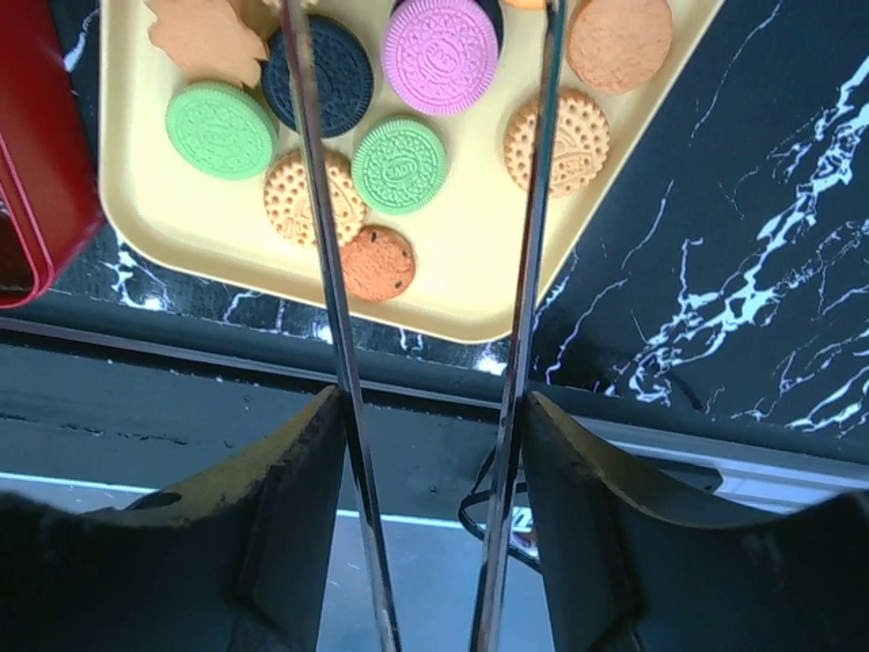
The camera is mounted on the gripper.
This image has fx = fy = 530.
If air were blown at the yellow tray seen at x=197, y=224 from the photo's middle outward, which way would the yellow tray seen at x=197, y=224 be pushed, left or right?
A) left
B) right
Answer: A) left
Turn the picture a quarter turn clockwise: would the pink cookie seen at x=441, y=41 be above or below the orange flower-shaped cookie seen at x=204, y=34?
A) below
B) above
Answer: A) below
